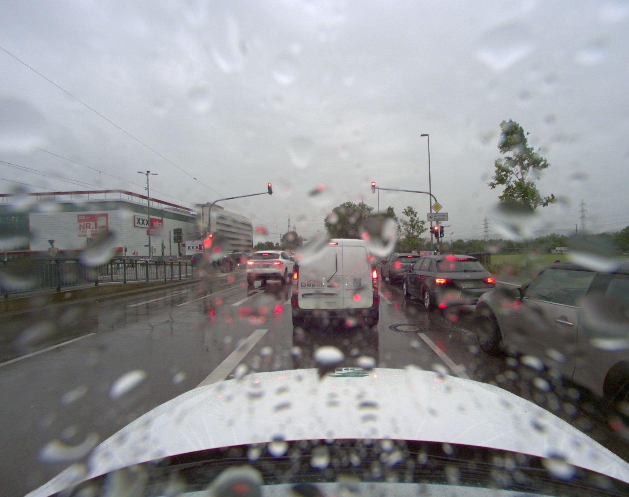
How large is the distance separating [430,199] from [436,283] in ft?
77.4

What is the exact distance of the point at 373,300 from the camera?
5.75 m

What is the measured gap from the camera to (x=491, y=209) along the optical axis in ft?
68.3

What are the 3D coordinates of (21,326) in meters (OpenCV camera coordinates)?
(-7.51, 2.01, 8.66)

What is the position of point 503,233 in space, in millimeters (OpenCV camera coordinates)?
(13227, -1005, 20453)

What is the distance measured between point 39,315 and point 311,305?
7.40 m

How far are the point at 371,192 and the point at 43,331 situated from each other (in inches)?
750

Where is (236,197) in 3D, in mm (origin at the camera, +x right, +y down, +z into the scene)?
(-5677, -3737, 23728)

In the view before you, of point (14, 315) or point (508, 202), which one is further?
point (508, 202)

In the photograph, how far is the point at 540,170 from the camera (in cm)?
1514

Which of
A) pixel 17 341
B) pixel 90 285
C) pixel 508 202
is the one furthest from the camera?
pixel 508 202

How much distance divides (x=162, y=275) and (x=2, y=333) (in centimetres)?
743

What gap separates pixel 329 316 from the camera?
577 cm

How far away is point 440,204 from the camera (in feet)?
73.5

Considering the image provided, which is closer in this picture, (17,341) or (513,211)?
(17,341)

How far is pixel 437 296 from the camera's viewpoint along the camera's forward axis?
23.4 feet

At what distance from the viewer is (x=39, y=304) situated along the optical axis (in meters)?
9.17

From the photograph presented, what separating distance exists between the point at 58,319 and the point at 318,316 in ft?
27.7

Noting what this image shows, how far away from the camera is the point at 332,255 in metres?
5.91

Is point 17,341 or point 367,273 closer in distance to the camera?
point 367,273

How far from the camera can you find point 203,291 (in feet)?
65.2

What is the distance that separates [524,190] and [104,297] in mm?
18900

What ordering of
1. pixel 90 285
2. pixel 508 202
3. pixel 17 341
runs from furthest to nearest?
pixel 508 202 → pixel 90 285 → pixel 17 341
